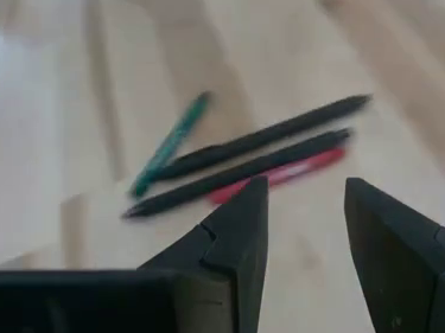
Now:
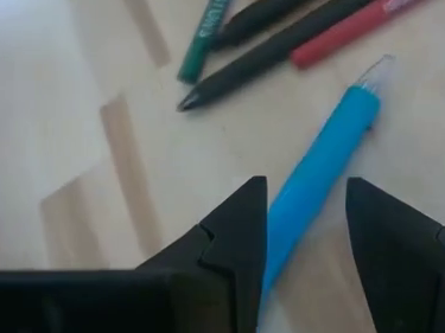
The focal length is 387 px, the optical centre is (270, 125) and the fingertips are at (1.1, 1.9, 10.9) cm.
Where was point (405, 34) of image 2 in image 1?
[280, 197]
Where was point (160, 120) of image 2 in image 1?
[106, 222]
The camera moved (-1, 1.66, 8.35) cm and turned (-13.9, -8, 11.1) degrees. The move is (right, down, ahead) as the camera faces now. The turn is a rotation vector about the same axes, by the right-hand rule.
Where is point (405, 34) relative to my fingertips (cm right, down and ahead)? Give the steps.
In image 1: (280, 197)
Lens distortion: small
Corrected for the turn = (280, 197) rotated by (13.9, 8, -11.1) degrees = (339, 95)
Parallax in x = 339 - 405 = -66 px
Pixels from centre = 339 - 270 = 69 px
Depth = (focal length × move right - pixels from centre × move ahead) / parallax = (387 × (-1) - 69 × 8.35) / (-66) = (-387 - 576.15) / (-66) = -963.15 / (-66) = 14.6 cm
Right of the camera = (x - centre x) × depth / focal length = (405 - 270) × 14.6 / 387 = 5.1 cm
Down from the camera = (y - centre y) × depth / focal length = (34 - 125) × 14.6 / 387 = -3.4 cm
Offset = (right, down, depth) - fingertips = (5.1, -3.4, 14.6) - (1.1, 1.9, 10.9) = (4.0, -5.3, 3.7) cm
Between the fingers? no
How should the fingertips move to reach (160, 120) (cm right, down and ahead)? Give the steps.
In image 1: (106, 222)
Lens distortion: small
Corrected for the turn = (106, 222) rotated by (13.9, 8, -11.1) degrees = (182, 147)
Parallax in y = 147 - 120 = 27 px
Pixels from centre = 147 - 125 = 22 px
Depth = (focal length × move down - pixels from centre × move ahead) / parallax = (387 × 1.66 - 22 × 8.35) / 27 = (642.42 - 183.7) / 27 = 458.72 / 27 = 17.0 cm
Right of the camera = (x - centre x) × depth / focal length = (160 - 270) × 17.0 / 387 = -4.8 cm
Down from the camera = (y - centre y) × depth / focal length = (120 - 125) × 17.0 / 387 = -0.2 cm
Offset = (right, down, depth) - fingertips = (-4.8, -0.2, 17.0) - (1.1, 1.9, 10.9) = (-5.9, -2.1, 6.1) cm
Between the fingers? no
